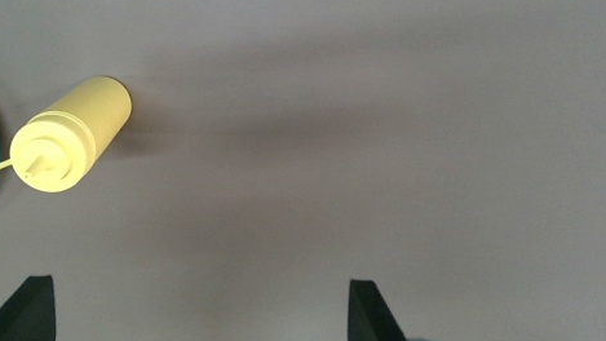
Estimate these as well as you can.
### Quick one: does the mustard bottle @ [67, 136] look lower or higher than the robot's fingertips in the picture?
Higher

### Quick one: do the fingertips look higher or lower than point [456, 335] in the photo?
Higher

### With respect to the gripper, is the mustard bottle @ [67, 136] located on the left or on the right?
Left

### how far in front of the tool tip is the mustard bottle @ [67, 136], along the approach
23.5 cm

